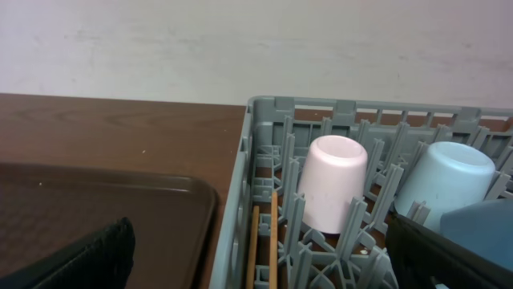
How far is the cup seen at 332,180 in front of your fingers, counting only the direction they point? (in cm) 14 cm
Camera view: the cup seen at 332,180 left or right of the gripper? right
